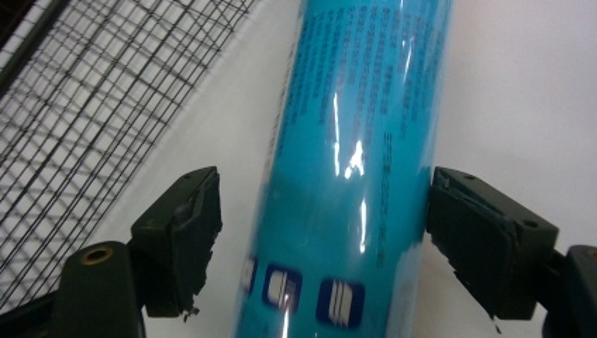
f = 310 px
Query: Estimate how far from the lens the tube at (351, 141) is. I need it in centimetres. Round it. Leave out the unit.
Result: 9
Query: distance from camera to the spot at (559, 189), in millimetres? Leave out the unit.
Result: 118
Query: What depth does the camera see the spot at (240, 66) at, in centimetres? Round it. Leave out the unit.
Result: 17
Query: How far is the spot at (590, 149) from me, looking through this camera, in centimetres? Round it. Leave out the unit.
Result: 12
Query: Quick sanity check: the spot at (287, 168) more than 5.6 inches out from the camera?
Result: Nope
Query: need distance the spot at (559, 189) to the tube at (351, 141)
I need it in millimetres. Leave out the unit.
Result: 93
